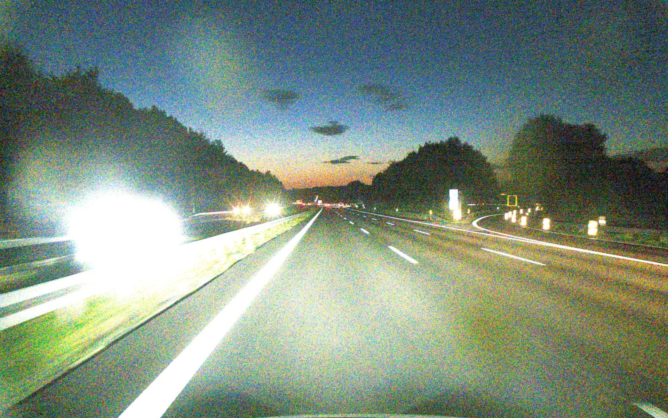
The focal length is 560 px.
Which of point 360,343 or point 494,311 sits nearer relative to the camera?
point 360,343

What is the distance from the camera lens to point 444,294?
33.1 ft

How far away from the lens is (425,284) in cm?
1130

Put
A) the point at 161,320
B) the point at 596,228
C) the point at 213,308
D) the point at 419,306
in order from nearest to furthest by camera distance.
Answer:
1. the point at 161,320
2. the point at 213,308
3. the point at 419,306
4. the point at 596,228

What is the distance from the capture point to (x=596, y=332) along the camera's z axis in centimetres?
710

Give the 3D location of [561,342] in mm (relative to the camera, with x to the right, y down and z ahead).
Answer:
(2567, 1512, 6503)

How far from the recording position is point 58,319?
6749mm

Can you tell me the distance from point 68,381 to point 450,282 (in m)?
8.18

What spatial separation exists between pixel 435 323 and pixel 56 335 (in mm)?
4603

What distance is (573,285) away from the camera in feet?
38.2

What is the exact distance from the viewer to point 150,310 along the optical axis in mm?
8542

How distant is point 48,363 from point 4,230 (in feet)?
144

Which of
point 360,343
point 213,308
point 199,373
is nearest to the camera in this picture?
point 199,373

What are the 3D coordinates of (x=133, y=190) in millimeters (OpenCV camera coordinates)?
(-29166, -2053, 79586)

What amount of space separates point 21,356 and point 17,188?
49.5 meters

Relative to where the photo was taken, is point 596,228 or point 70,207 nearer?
point 596,228

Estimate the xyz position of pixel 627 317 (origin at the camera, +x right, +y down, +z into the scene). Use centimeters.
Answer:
(415, 153, 808)

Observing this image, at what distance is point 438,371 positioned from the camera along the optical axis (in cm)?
530

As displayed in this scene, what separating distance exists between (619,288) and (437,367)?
7.28 m

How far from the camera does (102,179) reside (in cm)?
6568

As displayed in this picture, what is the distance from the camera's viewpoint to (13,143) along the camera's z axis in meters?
47.3

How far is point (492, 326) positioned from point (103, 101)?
6964cm

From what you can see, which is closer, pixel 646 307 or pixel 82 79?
pixel 646 307
